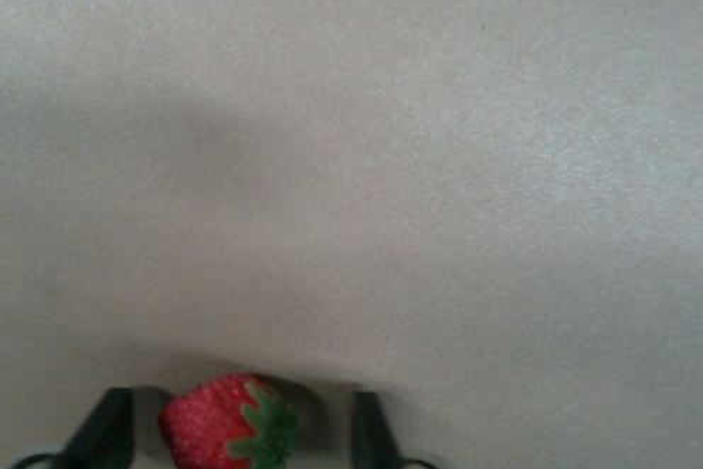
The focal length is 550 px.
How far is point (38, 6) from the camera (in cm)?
13.9
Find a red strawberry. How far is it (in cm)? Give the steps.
Location: (230, 431)
Endpoints: (177, 467), (294, 412)
Size in the image = √((294 − 177)² + (467 − 412)²) = 129 px
Physical size ≈ 3.3 cm
Depth = focal length × physical size / size in the image = 550 × 3.3 / 129 = 14.1 cm
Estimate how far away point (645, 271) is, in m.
0.144
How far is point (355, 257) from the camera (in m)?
0.146
